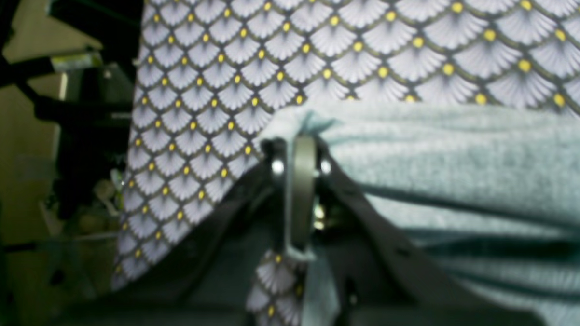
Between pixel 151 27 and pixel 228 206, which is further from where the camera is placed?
pixel 151 27

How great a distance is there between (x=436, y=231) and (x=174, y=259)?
0.14 metres

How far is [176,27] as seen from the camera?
25.5 cm

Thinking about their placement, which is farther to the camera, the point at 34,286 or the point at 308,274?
the point at 34,286

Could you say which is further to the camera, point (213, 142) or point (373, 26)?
point (213, 142)

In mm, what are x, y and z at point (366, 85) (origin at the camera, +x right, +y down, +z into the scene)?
(52, -53, 179)

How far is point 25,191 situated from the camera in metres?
1.40

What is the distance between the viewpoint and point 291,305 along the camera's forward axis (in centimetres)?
18.5

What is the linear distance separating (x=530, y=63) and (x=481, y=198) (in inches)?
3.33

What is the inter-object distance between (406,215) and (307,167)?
80 mm

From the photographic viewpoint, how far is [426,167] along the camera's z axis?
14.4 cm

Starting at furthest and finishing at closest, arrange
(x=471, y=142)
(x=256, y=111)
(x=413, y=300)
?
(x=256, y=111), (x=471, y=142), (x=413, y=300)

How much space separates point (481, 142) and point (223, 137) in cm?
18.0

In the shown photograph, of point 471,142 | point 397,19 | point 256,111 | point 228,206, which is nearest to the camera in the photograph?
point 228,206

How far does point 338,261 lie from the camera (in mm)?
88

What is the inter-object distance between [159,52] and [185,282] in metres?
0.27

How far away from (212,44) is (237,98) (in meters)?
0.06

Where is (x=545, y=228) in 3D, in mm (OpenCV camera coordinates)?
(131, 33, 129)

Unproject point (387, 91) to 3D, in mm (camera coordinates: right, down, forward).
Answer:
(64, -47, 173)

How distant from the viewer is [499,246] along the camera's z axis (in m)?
0.14

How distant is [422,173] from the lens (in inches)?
5.68

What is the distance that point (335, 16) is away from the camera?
196mm

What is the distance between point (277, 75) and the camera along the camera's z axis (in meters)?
0.21
